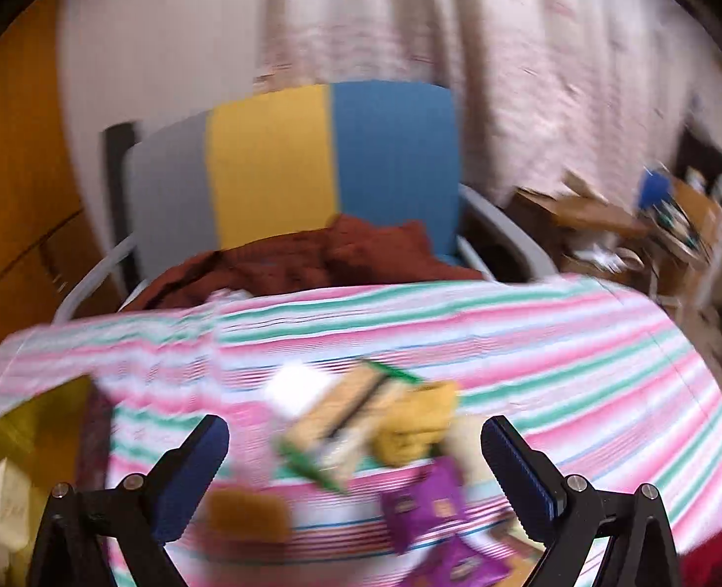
* **viewer distance to the spot at (334, 137):** 78.6 cm
* **closer one (the spot at (210, 275), the spot at (389, 438)):** the spot at (389, 438)
* **the spot at (210, 275) distance from the spot at (313, 431):** 54.8 cm
* **camera-to-spot at (206, 559) distance:** 14.2 cm
* **measured distance the spot at (389, 438) to the spot at (334, 137):** 80.6 cm
* **viewer distance to the spot at (313, 431):** 19.8 cm
* **far object the spot at (348, 426) vs the spot at (474, 311):** the spot at (474, 311)
* **the spot at (206, 559) to the spot at (474, 311) dist:** 39.7 cm
